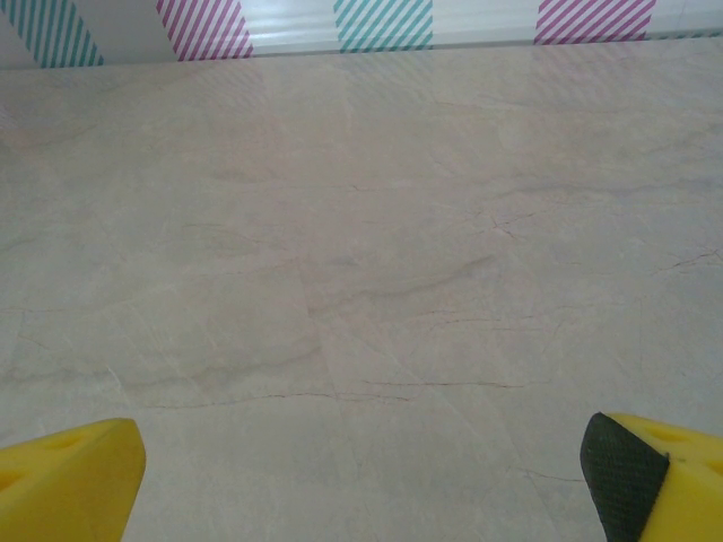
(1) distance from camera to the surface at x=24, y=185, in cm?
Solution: That's 32.8 cm.
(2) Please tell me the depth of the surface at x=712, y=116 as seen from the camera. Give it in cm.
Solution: 27.1 cm.
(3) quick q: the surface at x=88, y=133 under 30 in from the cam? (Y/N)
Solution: Y
